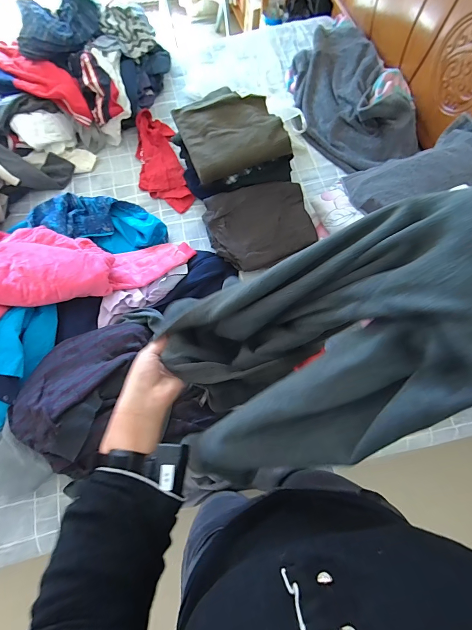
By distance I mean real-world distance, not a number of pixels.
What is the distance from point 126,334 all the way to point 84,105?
78.4cm

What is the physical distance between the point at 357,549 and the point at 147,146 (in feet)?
3.97

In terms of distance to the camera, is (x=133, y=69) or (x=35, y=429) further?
(x=133, y=69)

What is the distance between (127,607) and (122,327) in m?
0.56

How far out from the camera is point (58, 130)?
1024 mm

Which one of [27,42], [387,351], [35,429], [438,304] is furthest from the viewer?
[27,42]

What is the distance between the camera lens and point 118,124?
1063mm

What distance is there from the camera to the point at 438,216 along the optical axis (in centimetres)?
23.1

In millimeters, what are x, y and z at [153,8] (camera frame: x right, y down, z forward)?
(-408, -1510, 1586)

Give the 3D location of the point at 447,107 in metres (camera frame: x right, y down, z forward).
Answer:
(0.665, -0.652, 1.009)

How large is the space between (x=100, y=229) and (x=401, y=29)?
47.37 inches

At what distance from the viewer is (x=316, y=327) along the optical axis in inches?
13.16

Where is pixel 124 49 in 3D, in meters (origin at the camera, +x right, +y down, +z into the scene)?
(-0.364, -0.867, 1.050)

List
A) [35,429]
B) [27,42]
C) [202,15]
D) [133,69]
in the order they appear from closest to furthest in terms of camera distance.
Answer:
1. [35,429]
2. [27,42]
3. [133,69]
4. [202,15]

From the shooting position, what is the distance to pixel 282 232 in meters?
0.98

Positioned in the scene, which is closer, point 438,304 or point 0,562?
point 438,304

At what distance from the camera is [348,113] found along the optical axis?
3.696 ft

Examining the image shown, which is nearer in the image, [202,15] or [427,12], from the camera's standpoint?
[427,12]

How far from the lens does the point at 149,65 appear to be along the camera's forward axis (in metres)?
1.15

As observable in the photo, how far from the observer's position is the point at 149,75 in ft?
3.79

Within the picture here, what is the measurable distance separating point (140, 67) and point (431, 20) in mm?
937

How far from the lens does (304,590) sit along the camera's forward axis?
0.673 feet

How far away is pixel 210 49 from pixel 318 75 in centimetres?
47.4
